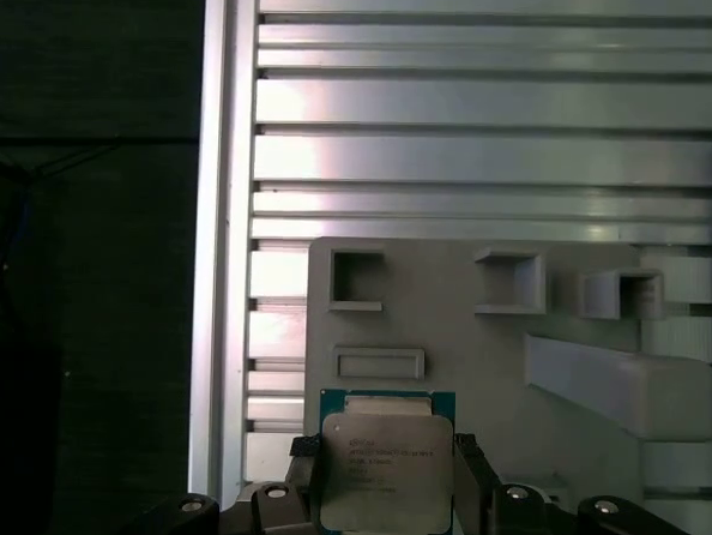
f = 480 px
**Question:** Which object lies further away from the lens, point (56, 275) or point (483, 518)?
[1] point (56, 275)
[2] point (483, 518)
**Answer:** 1

**Question:** Tell me how far into the scene point (82, 488) sits, measured from the camera.
[1] 112.2 centimetres
[2] 54.2 centimetres
**Answer:** 1

**Question:** Please report the distance between the lens and point (324, 455).
[1] 15.3 centimetres
[2] 3.7 centimetres
[3] 5.9 centimetres
[4] 9.5 centimetres
**Answer:** 1

**Question:** Distance between the cpu at (386, 467) and point (23, 214) please
[1] 393.0 centimetres
[2] 220.0 centimetres
[3] 69.0 centimetres
[4] 123.2 centimetres
**Answer:** 4

**Question:** Can you tell how much farther the camera is from point (23, 214) than from point (465, 102)?
[1] 76.3 centimetres
[2] 161.6 centimetres
**Answer:** 1

**Question:** Need depth of the cpu at (386, 467) from the camera.
[1] 15.1 centimetres
[2] 23.5 centimetres
**Answer:** 1

